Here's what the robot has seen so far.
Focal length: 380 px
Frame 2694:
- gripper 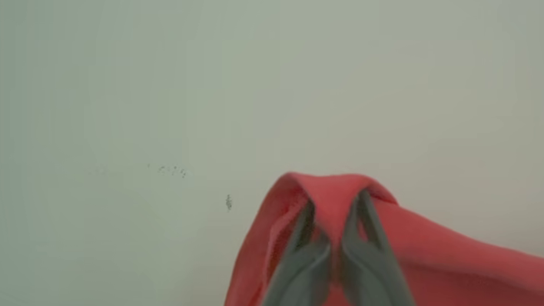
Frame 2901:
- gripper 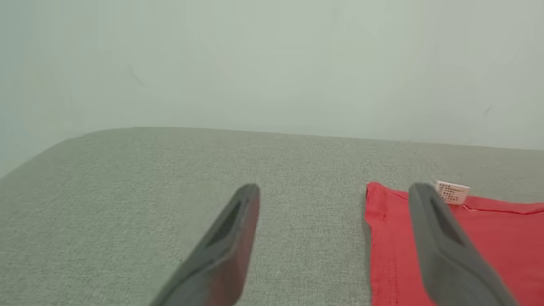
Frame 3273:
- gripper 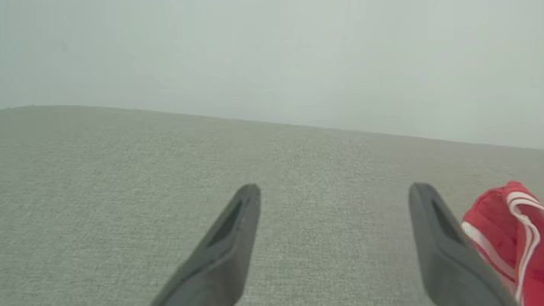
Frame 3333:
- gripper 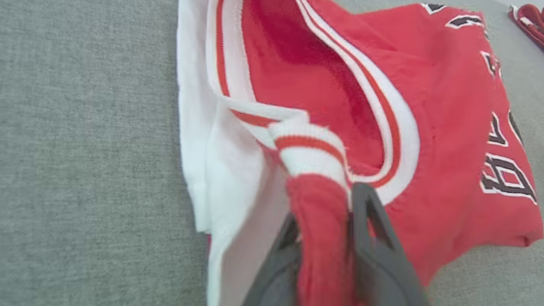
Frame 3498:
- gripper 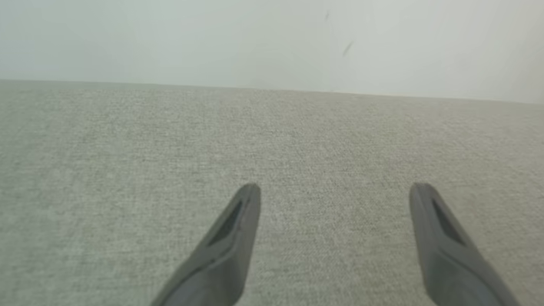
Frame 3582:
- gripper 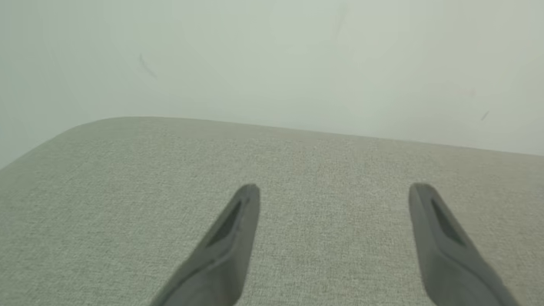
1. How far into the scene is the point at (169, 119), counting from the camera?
approximately 0.543 m
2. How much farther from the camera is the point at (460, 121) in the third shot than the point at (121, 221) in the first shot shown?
0.410 m
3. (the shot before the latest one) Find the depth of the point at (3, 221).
approximately 0.138 m
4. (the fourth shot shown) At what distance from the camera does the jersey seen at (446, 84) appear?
approximately 0.161 m
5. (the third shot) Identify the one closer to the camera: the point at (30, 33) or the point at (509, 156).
the point at (509, 156)
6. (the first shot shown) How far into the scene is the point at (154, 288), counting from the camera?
approximately 0.231 m
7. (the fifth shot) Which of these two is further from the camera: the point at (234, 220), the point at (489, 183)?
the point at (489, 183)
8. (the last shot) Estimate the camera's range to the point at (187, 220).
approximately 0.305 m
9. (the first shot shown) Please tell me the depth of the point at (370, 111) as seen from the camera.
approximately 0.239 m
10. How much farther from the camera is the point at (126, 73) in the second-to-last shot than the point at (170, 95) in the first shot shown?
0.239 m
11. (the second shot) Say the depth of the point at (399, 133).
approximately 0.623 m
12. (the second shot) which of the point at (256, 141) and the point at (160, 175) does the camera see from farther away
the point at (256, 141)
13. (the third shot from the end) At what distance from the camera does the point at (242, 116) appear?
approximately 0.137 m
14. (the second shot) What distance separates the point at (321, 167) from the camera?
approximately 0.376 m
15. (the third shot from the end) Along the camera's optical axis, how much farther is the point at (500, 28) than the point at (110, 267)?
approximately 0.295 m
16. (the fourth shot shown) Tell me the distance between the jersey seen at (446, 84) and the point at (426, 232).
approximately 0.077 m
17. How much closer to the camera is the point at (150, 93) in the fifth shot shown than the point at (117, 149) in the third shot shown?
0.109 m
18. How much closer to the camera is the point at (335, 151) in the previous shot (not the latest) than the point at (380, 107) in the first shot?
0.037 m
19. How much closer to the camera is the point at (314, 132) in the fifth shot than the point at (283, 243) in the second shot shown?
0.049 m
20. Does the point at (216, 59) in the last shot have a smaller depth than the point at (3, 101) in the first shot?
nope
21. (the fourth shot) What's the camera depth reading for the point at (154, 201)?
approximately 0.149 m
